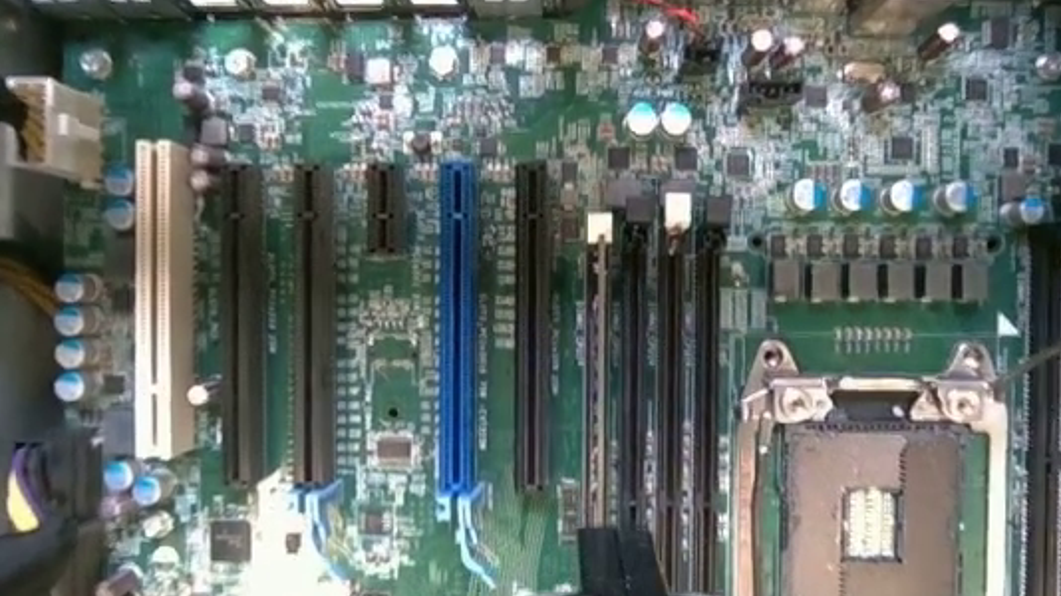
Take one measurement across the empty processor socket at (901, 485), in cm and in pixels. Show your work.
Real span ~ 7.7 cm
Endpoints: (734, 485), (1008, 485)
Span in the image = 1008 - 734 = 274 px
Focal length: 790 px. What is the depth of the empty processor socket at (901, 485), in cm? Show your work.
Distance = focal length * real span / span in the image = 790 * 7.7 / 274 = 22.2 cm
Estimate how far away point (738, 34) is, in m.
0.218
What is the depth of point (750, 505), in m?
0.219
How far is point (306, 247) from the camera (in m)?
0.217
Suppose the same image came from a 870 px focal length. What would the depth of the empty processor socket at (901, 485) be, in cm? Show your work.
Distance = focal length * real span / span in the image = 870 * 7.7 / 274 = 24.4 cm
